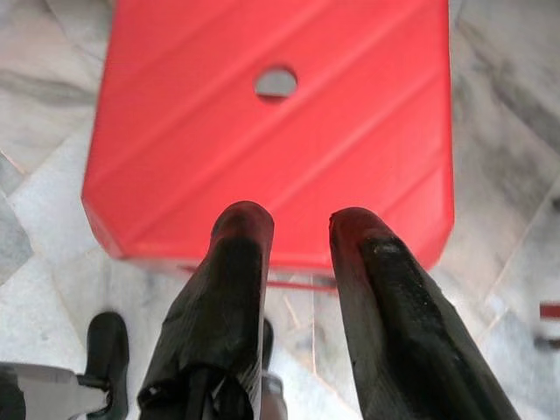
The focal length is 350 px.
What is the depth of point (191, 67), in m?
0.263
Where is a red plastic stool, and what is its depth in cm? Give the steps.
Pixel: (189, 143)
Edge pixels: (94, 136), (450, 136)
Apparent span = 450 − 94 = 356 px
Real span ≈ 25.6 cm
Distance from the camera = focal length × real span ÷ apparent span = 350 × 25.6 ÷ 356 = 25.2 cm
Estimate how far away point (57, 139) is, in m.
0.712
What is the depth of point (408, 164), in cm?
24.4
